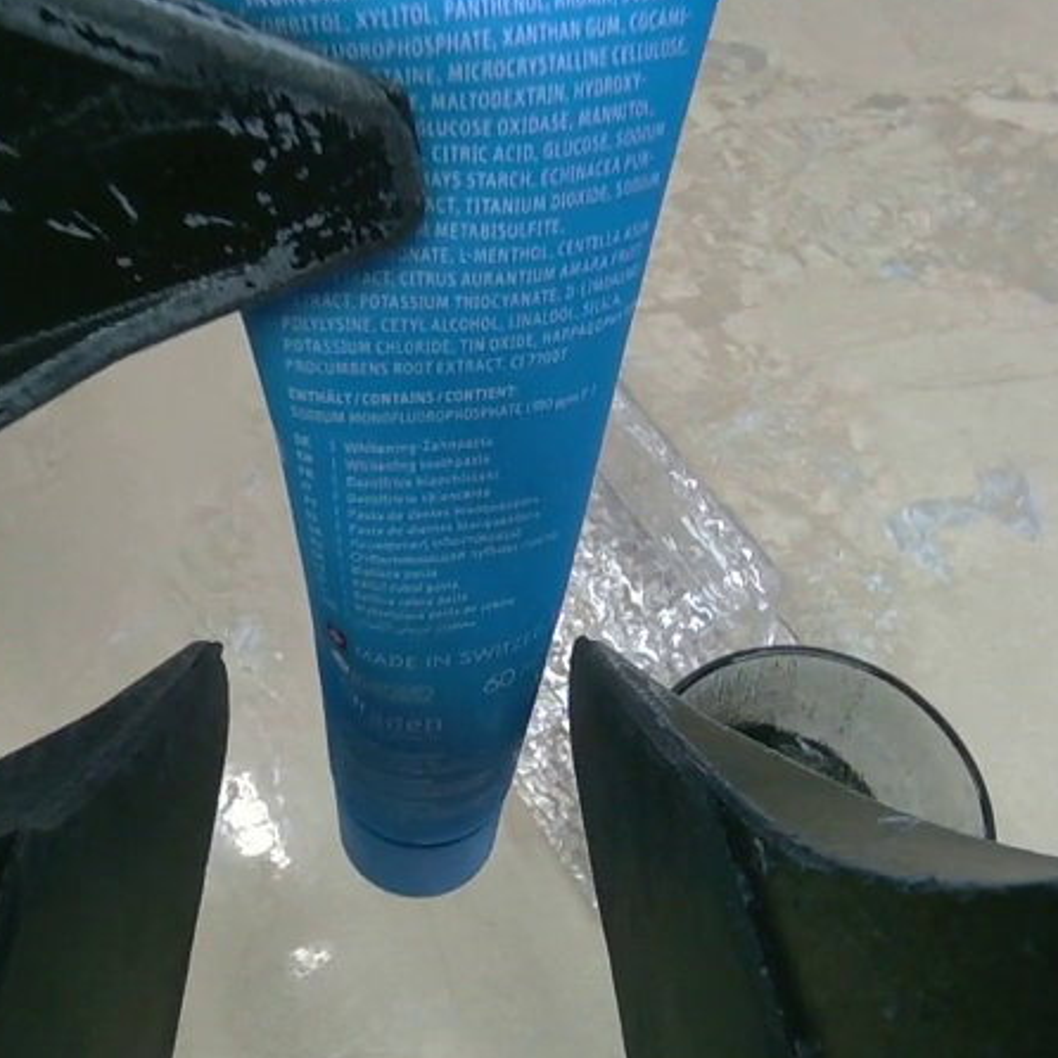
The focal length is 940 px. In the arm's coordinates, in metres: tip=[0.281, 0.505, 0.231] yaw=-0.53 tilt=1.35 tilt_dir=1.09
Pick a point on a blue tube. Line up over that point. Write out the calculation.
Blue tube: pixel (440, 380)
Going straight down, the gripper lands at: (394, 660)
Gap right in the image ≈ 0.018 m
Gap up in the image ≈ 0.001 m
Image right, in the arm's axes = (cos(yaw), sin(yaw)) = (cos(-0.53), sin(-0.53)) = (0.863, -0.506)
Image up, in the arm's axes = (-sin(yaw), cos(yaw)) = (0.506, 0.863)
Move = gap right * image right + gap up * image up = 0.018 * (0.863, -0.506) + 0.001 * (0.506, 0.863) = (0.016, -0.008) m
New position = tip + move = (0.281, 0.505) + (0.016, -0.008) = (0.297, 0.497) m
Length of the move = sqrt(0.016^2 + (-0.008)^2) = 0.018 m
Lined up to begin with (within 0.02 m)? 0.018 < 0.02, so yes
